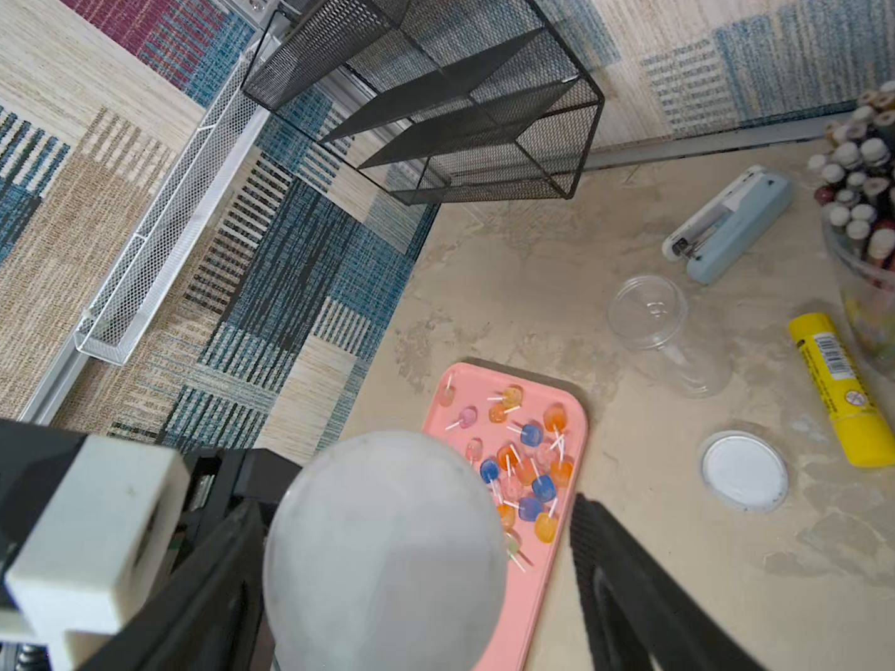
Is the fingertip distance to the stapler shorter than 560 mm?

yes

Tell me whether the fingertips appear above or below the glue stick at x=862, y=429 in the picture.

Below.

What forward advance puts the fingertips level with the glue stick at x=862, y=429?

About 145 mm.

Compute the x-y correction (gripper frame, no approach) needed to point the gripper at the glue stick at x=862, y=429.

284 mm right, 107 mm down.

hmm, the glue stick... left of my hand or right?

Right.

